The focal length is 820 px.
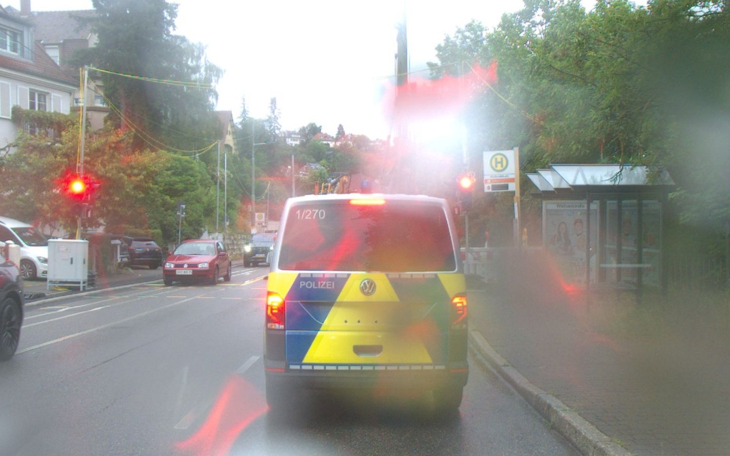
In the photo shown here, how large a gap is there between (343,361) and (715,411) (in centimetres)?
312

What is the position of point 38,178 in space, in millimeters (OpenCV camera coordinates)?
(-11344, -1622, 28350)

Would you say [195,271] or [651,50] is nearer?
[651,50]

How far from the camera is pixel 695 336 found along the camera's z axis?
11351 millimetres

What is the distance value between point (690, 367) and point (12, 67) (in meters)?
34.9

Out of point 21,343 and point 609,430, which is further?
point 21,343

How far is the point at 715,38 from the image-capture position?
13.3m

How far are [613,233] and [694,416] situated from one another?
1288 cm

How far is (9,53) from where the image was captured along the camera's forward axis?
37.8 m

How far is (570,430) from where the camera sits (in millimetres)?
6687

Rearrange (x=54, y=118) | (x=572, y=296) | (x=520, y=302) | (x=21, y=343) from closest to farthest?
(x=21, y=343) → (x=520, y=302) → (x=572, y=296) → (x=54, y=118)

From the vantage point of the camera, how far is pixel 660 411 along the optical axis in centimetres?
683

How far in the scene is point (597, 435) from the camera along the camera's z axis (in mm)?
6189

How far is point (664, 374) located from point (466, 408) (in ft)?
8.85

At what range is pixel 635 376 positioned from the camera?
8892 mm

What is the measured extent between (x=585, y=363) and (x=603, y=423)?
11.7 feet

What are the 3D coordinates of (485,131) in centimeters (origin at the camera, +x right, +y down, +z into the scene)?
(497, -382, 3416)

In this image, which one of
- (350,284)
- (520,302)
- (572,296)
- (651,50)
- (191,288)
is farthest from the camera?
(191,288)

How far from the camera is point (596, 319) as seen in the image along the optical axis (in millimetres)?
13171

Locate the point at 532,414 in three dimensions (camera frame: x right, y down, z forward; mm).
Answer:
(1508, 1598, 7421)

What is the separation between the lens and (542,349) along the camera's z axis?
1098 centimetres

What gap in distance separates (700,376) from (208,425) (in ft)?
17.8

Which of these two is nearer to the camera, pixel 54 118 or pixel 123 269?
pixel 123 269
